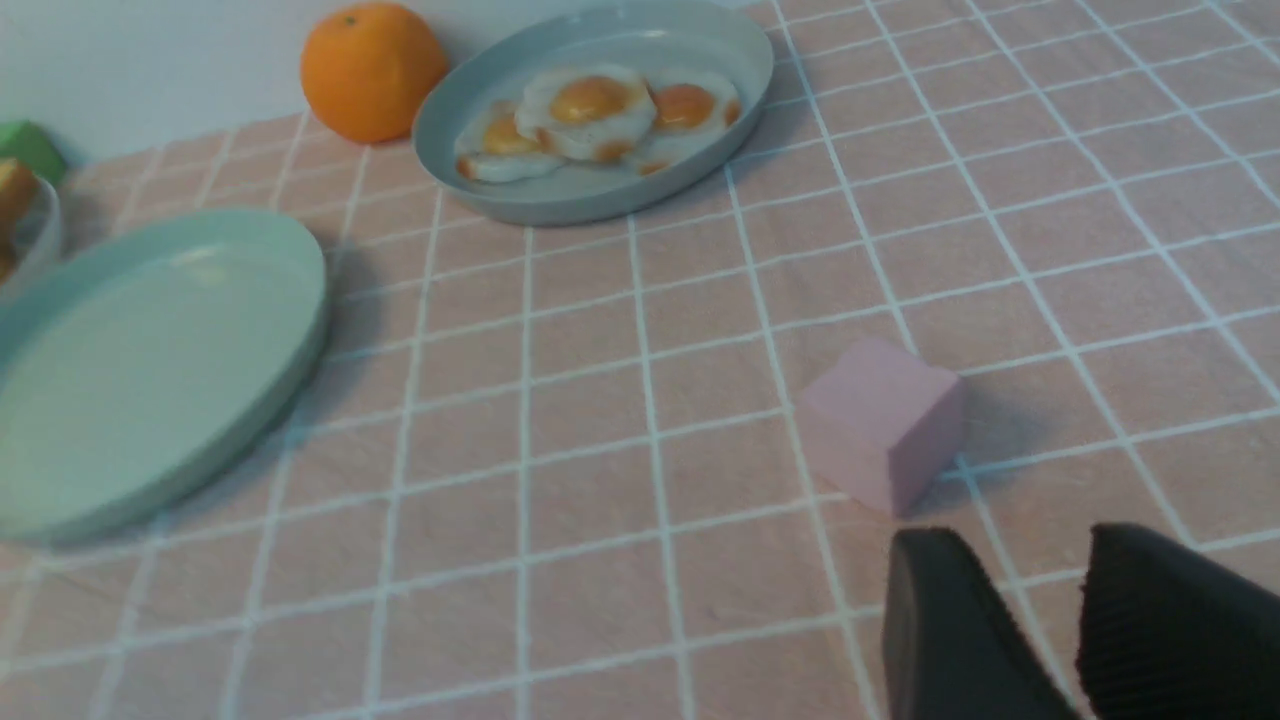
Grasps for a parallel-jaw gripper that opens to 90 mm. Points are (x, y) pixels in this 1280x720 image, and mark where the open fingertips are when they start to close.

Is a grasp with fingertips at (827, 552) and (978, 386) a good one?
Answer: Yes

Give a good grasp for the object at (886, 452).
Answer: [[838, 528], [968, 404]]

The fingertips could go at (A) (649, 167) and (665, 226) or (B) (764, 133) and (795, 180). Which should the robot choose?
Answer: A

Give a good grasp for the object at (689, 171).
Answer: [[616, 181], [633, 232]]

